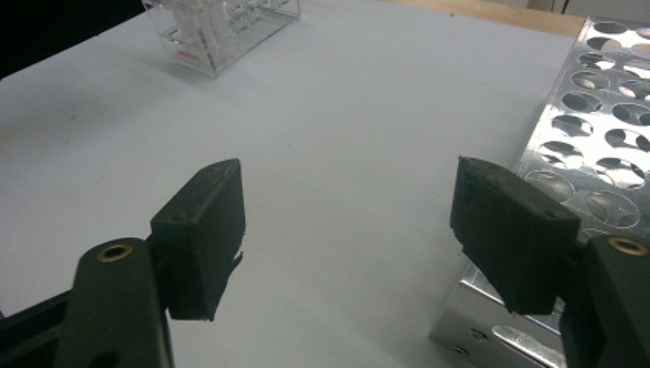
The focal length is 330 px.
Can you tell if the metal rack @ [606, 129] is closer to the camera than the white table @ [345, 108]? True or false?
true

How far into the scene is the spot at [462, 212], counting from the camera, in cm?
9.8 centimeters

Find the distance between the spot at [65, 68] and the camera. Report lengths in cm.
39.8 centimeters

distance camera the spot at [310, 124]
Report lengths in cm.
29.8 centimeters

